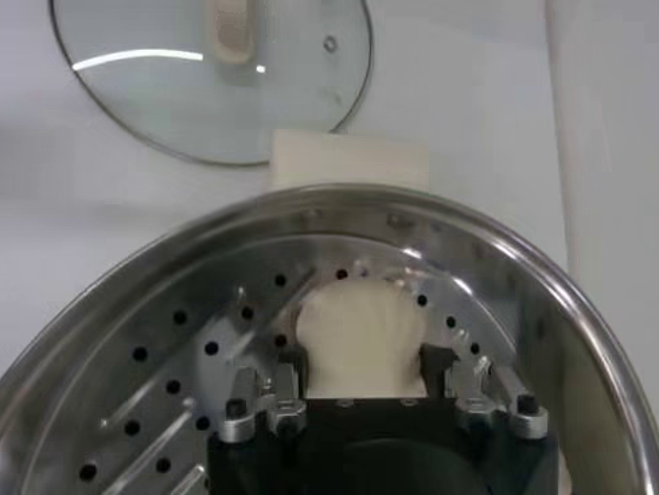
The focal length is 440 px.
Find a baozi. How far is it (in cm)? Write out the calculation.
Position in the image: (362, 339)
Edges: (297, 338), (424, 338)
Size in pixels = 424 − 297 = 127 px
True size ≈ 6.8 cm
Distance from the camera = focal length × true size / size in pixels = 440 × 6.8 / 127 = 23.6 cm
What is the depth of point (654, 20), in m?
0.577
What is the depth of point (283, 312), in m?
0.242
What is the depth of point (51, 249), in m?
0.342
